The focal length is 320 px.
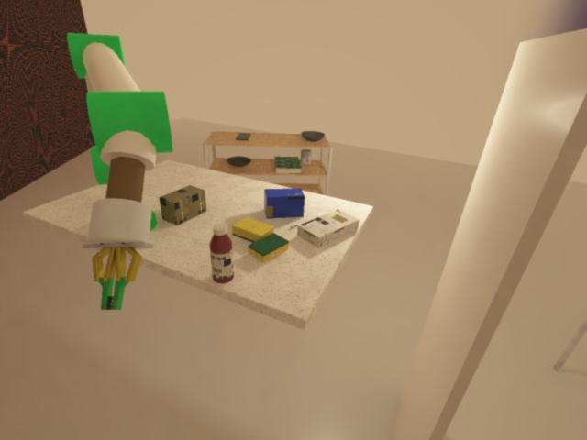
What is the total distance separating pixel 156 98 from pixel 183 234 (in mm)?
495

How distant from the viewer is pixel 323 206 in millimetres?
1137

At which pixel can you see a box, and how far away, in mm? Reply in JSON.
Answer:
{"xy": [182, 204], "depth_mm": 966}

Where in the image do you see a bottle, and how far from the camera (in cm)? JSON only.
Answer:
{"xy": [221, 255], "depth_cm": 71.2}

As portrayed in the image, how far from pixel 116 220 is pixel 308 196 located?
819 mm

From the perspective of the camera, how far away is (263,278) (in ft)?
2.541

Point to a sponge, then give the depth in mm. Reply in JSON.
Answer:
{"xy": [251, 229], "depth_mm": 909}

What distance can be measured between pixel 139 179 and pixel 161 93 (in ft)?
0.471

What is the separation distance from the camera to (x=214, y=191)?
121.1cm

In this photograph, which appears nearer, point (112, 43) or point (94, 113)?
point (94, 113)

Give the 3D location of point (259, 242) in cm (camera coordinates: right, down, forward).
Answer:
(-9.3, 6.1, 86.3)

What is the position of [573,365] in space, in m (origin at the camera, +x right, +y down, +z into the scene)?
(1.477, 0.766, 1.688)

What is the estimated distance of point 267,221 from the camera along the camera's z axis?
3.358 ft

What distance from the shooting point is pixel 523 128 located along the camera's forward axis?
0.547m

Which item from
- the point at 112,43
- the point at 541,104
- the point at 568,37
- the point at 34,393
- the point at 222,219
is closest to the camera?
the point at 568,37

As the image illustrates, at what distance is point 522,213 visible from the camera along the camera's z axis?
431mm

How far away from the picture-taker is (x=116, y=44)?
78.3 centimetres

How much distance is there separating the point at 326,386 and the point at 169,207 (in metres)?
1.128

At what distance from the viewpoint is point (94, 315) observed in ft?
6.012
